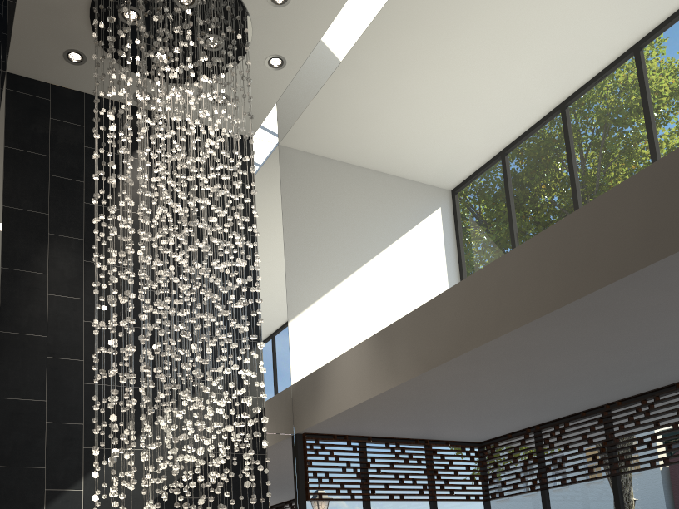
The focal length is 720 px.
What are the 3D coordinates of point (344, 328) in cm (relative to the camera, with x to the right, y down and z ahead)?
(6, 75, 759)

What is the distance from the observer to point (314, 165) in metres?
8.27

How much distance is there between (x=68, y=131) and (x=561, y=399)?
5.00 m

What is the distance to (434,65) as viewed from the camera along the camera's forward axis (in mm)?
7242

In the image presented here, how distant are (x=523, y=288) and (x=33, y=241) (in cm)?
418

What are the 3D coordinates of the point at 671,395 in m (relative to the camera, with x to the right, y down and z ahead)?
(2.79, 1.15, 5.95)

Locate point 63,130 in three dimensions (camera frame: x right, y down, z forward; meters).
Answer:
(-2.48, -1.07, 6.93)

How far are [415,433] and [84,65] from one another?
452cm

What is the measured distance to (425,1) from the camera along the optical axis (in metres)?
6.57

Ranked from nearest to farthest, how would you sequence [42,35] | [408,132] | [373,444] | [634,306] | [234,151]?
[634,306] → [234,151] → [42,35] → [373,444] → [408,132]

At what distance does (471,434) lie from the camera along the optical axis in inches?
288

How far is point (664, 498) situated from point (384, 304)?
137 inches

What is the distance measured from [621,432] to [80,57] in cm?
578

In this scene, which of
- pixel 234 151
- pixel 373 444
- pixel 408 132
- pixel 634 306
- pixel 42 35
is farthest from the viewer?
pixel 408 132

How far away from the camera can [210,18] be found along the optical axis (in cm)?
655

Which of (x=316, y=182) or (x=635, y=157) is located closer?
(x=635, y=157)

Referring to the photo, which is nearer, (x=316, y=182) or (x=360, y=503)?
(x=360, y=503)

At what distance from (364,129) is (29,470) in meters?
4.73

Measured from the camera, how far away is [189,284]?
20.6ft

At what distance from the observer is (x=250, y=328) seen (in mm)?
7020

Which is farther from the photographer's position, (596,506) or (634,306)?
(596,506)

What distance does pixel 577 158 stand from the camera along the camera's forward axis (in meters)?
7.52

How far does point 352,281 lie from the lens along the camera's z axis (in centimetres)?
789
